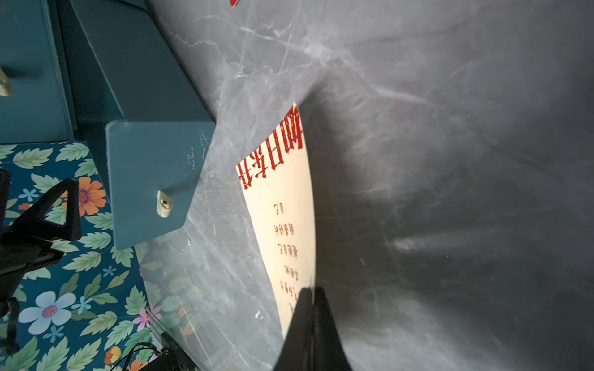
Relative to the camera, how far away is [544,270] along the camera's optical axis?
6.5 cm

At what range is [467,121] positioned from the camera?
71 mm

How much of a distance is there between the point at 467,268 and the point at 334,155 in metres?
0.069

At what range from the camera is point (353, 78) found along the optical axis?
9.4 cm

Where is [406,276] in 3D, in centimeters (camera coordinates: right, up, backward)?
(4.7, -3.9, -9.3)

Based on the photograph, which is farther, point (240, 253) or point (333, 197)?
point (240, 253)

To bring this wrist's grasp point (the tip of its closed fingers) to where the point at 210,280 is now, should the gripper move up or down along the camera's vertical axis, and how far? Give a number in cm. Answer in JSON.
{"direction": "down", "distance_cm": 6.1}

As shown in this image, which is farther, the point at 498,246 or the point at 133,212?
the point at 133,212

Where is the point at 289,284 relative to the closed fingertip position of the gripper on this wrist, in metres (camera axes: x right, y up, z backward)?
(-0.008, -0.012, -0.041)

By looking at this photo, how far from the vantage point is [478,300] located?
0.078 metres

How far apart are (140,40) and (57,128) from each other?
179 millimetres

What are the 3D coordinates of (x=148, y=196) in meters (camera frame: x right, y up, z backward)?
(-0.144, -0.012, -0.195)

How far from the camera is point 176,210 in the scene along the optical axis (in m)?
0.243

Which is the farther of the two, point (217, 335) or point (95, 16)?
point (217, 335)

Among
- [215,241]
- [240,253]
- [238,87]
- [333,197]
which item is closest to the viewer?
[333,197]

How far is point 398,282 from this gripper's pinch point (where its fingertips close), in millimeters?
45

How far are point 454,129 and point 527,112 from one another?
0.058 ft

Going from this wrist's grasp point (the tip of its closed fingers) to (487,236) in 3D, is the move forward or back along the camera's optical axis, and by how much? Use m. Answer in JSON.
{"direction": "back", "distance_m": 0.022}

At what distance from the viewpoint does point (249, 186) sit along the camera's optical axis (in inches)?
6.21

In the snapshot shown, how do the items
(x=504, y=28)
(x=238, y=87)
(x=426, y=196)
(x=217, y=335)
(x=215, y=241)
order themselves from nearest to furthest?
(x=504, y=28) → (x=426, y=196) → (x=238, y=87) → (x=215, y=241) → (x=217, y=335)

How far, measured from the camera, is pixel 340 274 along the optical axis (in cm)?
11.7

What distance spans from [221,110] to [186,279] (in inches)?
10.67

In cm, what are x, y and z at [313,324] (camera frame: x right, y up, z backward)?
(0.4, -4.6, -7.3)

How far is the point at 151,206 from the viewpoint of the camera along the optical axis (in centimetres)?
21.0

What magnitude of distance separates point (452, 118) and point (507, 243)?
4.3 centimetres

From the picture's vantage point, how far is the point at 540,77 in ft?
0.193
